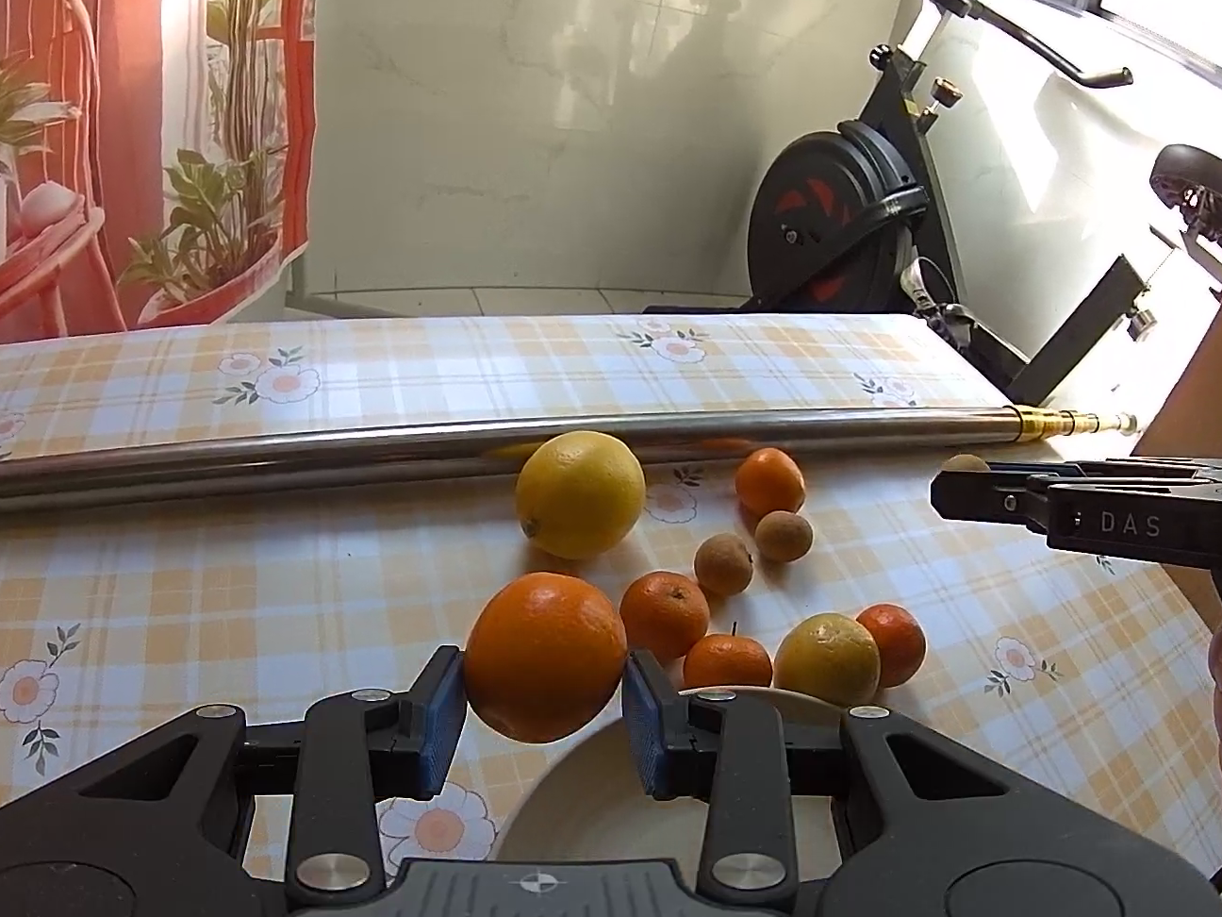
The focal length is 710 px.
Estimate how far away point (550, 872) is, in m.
0.061
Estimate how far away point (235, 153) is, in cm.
86.0
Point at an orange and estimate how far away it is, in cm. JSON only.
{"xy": [547, 658], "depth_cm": 13.7}
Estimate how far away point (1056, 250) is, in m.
0.986
